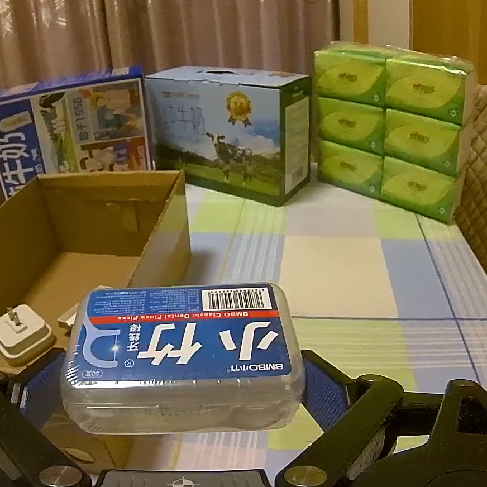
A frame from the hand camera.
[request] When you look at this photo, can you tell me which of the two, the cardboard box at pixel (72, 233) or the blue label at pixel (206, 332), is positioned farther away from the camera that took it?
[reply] the cardboard box
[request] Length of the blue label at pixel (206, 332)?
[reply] 6.6 cm
